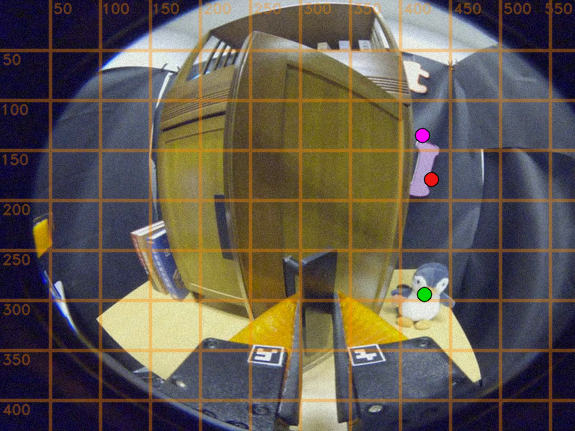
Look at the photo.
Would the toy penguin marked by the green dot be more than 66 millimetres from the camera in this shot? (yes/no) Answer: Yes.
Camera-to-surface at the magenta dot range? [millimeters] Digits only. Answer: 208
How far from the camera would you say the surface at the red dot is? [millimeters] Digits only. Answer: 224
